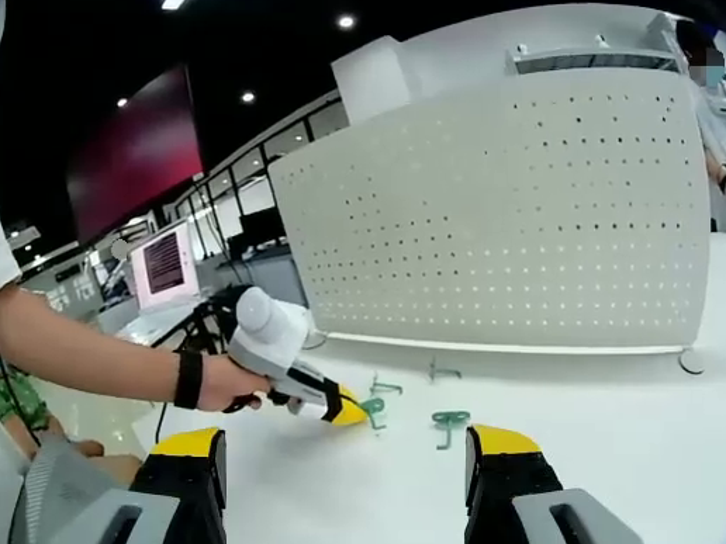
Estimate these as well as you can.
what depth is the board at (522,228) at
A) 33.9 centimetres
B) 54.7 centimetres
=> A
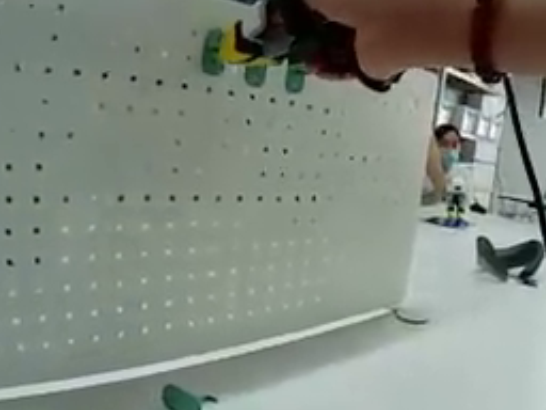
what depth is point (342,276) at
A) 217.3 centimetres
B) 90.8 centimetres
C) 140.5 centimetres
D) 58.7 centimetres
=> D
